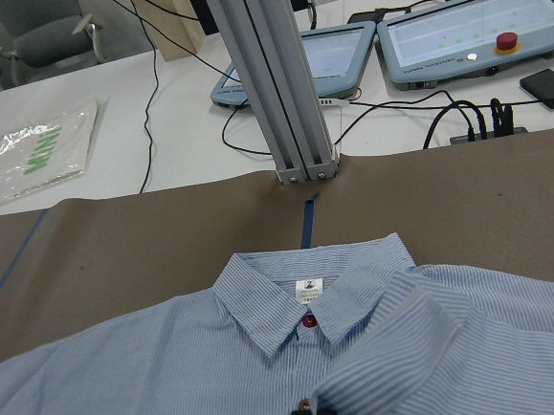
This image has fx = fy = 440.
the spot at pixel [260, 160] depth from viewpoint: 73 cm
the spot at pixel [517, 67] or the spot at pixel [122, 219] in front: The spot at pixel [122, 219]
range delta the spot at pixel [551, 33] minus the spot at pixel [407, 246]: 25 cm
the spot at pixel [407, 246] → the spot at pixel [260, 160] length: 37 cm
the spot at pixel [347, 240] depth from viewpoint: 43 cm
the spot at pixel [551, 33] → the spot at pixel [347, 240] length: 50 cm
